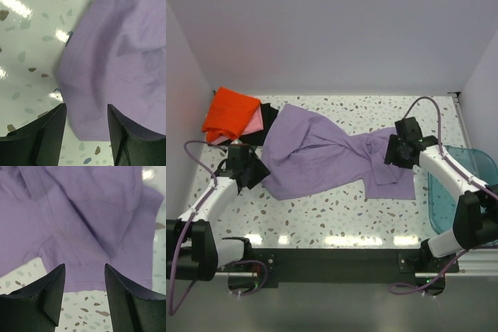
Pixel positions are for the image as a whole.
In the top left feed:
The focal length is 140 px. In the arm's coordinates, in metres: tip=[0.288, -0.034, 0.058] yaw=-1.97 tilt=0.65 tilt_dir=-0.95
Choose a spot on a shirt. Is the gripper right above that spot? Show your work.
Shirt: at (136, 62)
Spot straight below the gripper: (74, 90)
Offset right in the picture ≈ 0.109 m
Offset up in the picture ≈ 0.036 m
Picture right, in the arm's axes = (cos(yaw), sin(yaw)) = (cos(-1.97), sin(-1.97)) = (-0.389, -0.921)
Picture up, in the arm's axes = (-sin(yaw), cos(yaw)) = (0.921, -0.389)
Move = offset right · picture right + offset up · picture up = 0.109 · (-0.389, -0.921) + 0.036 · (0.921, -0.389) = (-0.009, -0.114) m
New position = tip + move = (0.288, -0.034) + (-0.009, -0.114) = (0.279, -0.148) m
Distance to move = √((-0.009)² + (-0.114)²) = 0.114 m
Lined up (within 0.02 m)? 0.114 ≥ 0.02, so no
